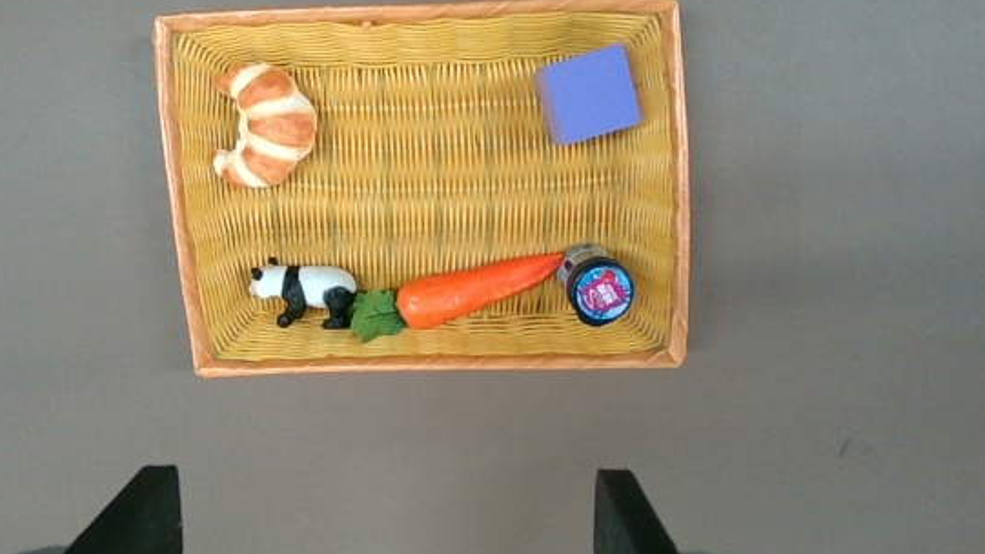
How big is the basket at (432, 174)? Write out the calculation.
Actual span ≈ 39.9 cm
Opposite edges: (170, 198), (686, 179)
Span in pixels = √((686 − 170)² + (198 − 179)²) = 516 px
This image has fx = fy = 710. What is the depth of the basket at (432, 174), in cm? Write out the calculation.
Distance = focal length × actual span / span in pixels = 710 × 39.9 / 516 = 54.9 cm
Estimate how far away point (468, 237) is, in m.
0.606
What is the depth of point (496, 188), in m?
0.600
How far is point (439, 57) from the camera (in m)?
0.579
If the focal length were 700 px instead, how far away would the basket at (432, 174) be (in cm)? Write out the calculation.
Distance = focal length × actual span / span in pixels = 700 × 39.9 / 516 = 54.1 cm
